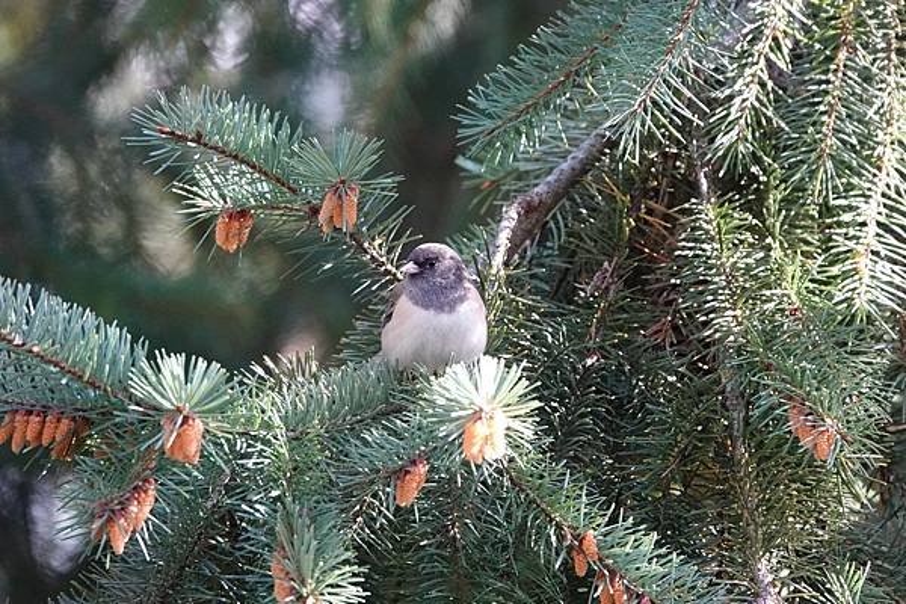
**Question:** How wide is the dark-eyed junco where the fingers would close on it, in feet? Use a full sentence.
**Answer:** The real-world width of the dark-eyed junco is close to 0.2 feet.

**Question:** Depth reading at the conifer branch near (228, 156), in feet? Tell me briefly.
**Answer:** The depth at the conifer branch near (228, 156) is 3.9 feet.

